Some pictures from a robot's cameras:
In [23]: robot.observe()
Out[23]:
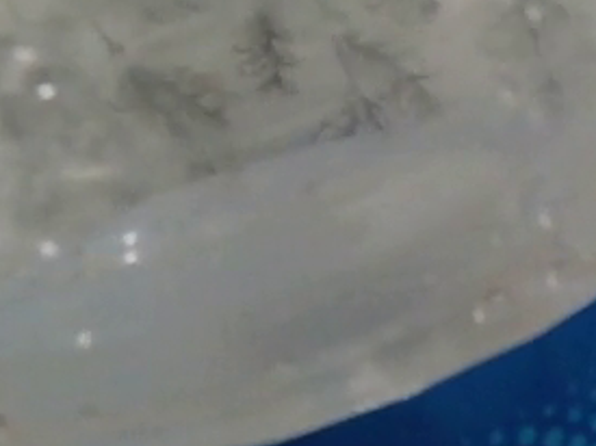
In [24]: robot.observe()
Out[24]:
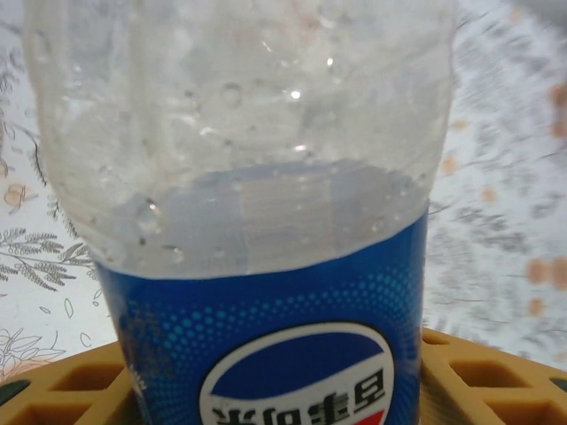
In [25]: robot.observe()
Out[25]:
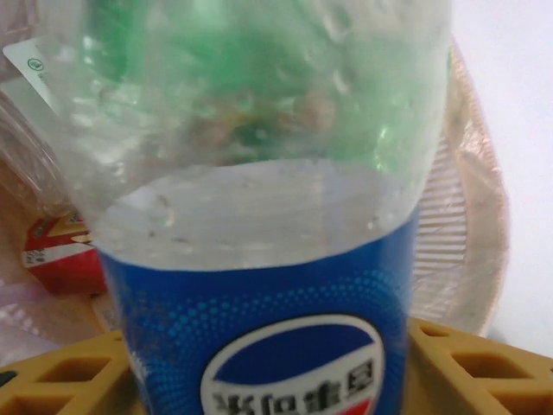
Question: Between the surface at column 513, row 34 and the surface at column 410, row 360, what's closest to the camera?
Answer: surface at column 410, row 360

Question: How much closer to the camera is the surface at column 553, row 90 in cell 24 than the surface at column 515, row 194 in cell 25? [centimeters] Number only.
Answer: 10.4

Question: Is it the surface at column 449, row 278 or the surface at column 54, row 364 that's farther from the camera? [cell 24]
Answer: surface at column 449, row 278

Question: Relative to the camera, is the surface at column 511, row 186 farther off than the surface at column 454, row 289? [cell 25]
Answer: yes

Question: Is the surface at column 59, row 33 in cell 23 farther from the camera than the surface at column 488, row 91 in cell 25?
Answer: no

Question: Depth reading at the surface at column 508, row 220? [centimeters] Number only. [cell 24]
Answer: 36.4

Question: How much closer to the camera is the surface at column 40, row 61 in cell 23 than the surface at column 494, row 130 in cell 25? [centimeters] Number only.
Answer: 36.7

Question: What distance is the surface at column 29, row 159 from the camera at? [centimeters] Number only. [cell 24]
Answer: 23.0

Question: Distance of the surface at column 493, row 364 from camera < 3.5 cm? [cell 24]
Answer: no

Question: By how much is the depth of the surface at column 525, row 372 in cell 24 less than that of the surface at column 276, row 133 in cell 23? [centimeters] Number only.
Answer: 3.0

